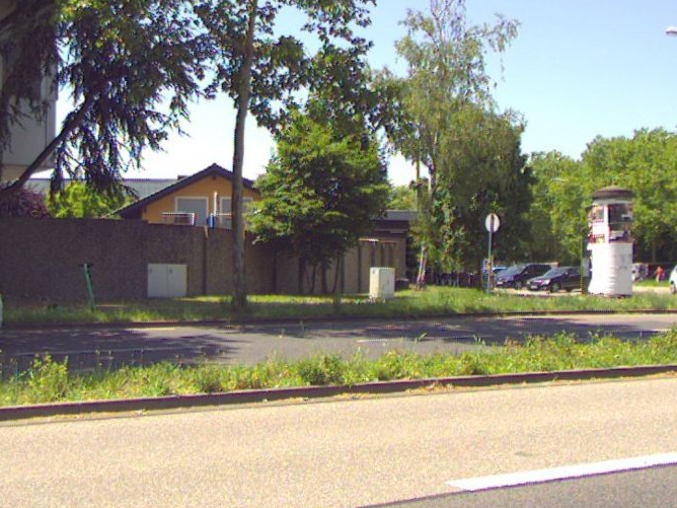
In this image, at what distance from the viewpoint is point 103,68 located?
2340 cm

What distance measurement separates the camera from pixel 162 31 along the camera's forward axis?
20354 mm

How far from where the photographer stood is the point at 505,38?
43574 mm

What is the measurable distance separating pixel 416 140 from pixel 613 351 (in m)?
31.8

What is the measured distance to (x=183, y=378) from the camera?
31.9 ft

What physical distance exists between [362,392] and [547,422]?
1.91m

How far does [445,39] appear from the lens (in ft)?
145

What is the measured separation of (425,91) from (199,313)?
27.0 meters

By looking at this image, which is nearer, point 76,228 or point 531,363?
point 531,363

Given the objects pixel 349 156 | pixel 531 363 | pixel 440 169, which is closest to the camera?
pixel 531 363

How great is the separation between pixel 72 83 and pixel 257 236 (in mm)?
13567

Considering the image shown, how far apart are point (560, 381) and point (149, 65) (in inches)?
460

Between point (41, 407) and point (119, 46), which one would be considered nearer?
point (41, 407)

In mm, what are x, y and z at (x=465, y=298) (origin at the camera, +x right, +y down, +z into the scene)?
(2811, 991, 23753)

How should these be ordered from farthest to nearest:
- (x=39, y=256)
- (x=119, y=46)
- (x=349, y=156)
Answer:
1. (x=349, y=156)
2. (x=39, y=256)
3. (x=119, y=46)

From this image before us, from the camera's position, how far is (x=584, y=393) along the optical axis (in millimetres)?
10519

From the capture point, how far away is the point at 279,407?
352 inches

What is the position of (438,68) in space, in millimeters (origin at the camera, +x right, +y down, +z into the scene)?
(4183, -7770, 44590)

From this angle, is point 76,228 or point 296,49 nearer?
point 296,49

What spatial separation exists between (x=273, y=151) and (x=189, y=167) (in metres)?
26.2

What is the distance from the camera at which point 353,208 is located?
122ft

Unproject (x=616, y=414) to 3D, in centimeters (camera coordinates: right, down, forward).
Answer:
(243, 137, 942)

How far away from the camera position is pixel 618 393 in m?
10.7
